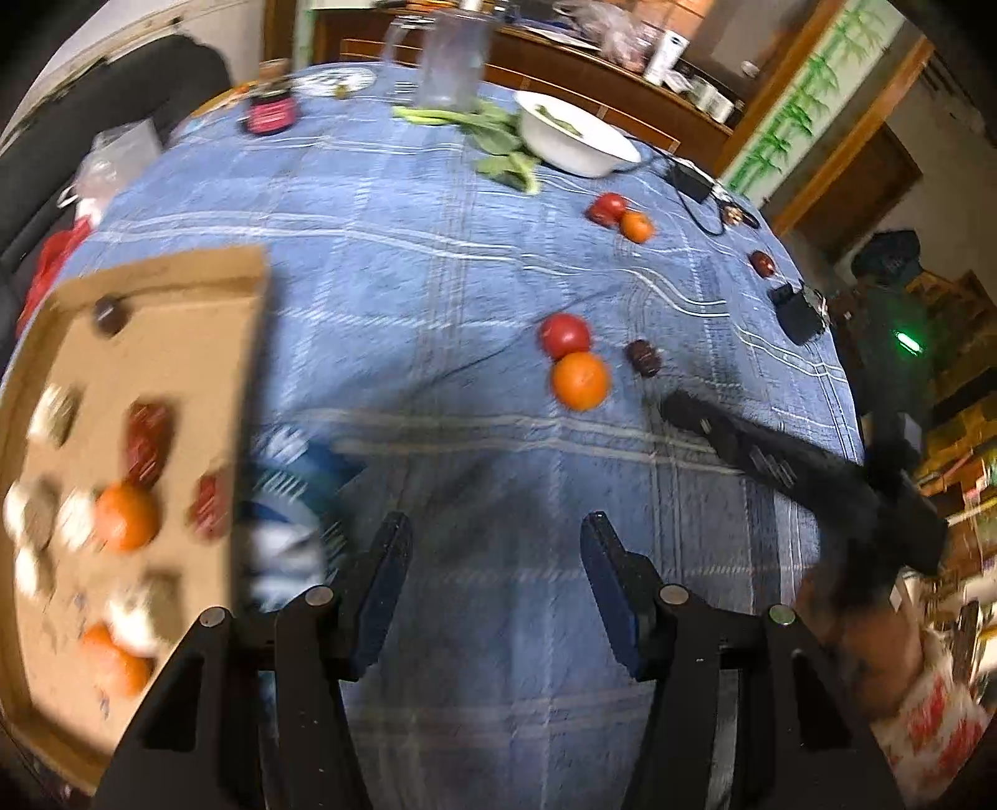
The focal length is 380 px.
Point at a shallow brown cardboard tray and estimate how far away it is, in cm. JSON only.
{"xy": [188, 338], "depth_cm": 17.0}
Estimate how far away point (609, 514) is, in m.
0.202
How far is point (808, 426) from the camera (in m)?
0.300
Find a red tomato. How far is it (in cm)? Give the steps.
Pixel: (566, 333)
Opposite edges: (540, 342), (588, 327)
Span in pixels = √((588 - 540)² + (342 - 327)²) = 50 px
True span ≈ 3.1 cm
Distance = focal length · true span / span in pixels = 380 · 3.1 / 50 = 23.6 cm
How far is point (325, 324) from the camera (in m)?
0.203
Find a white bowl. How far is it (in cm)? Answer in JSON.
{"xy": [600, 150], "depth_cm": 29.4}
